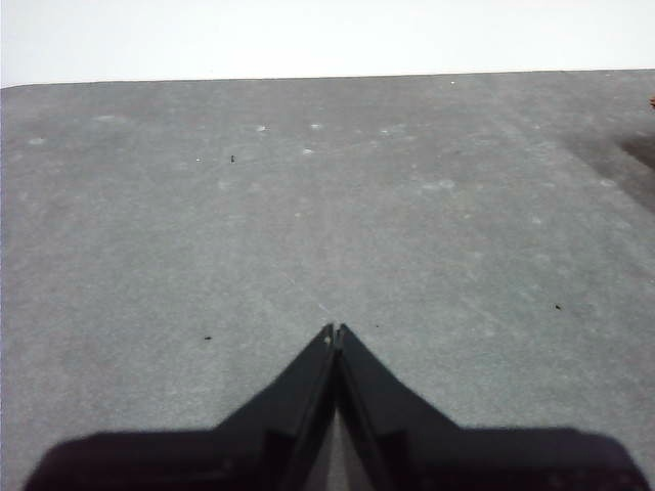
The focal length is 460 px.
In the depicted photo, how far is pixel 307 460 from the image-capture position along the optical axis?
0.281 ft

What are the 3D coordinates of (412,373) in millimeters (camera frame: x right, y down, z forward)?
(42, 69, 251)

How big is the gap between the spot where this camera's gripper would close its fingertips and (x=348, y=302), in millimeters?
165

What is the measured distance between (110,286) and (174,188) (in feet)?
0.447

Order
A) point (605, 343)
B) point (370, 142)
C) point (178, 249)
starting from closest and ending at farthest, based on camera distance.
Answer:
point (605, 343) < point (178, 249) < point (370, 142)

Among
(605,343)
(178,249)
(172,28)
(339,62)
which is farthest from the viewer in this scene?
(339,62)

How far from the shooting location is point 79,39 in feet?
2.081

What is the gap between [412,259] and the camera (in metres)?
0.335

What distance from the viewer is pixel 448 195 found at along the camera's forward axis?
1.356ft

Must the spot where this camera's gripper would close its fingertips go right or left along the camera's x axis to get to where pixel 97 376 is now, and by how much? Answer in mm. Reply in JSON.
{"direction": "left", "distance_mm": 126}

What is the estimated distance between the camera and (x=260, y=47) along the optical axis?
0.671 metres

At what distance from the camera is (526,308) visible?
29.5 centimetres

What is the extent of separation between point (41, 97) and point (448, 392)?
2.091 feet

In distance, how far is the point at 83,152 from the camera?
474mm

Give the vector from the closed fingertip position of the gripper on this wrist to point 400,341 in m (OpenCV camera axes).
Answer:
(0.038, 0.029, 0.138)

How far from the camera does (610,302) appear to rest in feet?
0.987

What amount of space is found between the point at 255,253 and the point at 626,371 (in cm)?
24.2

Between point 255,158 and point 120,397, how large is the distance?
0.953 feet

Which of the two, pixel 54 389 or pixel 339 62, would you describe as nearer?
pixel 54 389

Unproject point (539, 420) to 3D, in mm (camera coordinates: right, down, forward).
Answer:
(100, 86, 229)

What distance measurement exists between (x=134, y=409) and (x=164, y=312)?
6.9 centimetres

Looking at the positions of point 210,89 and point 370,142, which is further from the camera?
point 210,89

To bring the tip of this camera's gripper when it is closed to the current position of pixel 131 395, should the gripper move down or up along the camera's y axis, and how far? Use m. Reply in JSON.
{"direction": "down", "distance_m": 0.049}

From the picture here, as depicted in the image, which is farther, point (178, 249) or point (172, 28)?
point (172, 28)

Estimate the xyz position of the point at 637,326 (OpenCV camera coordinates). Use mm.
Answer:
(183, 49, 283)

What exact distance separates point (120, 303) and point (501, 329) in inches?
9.30

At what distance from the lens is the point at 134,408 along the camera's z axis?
9.14 inches
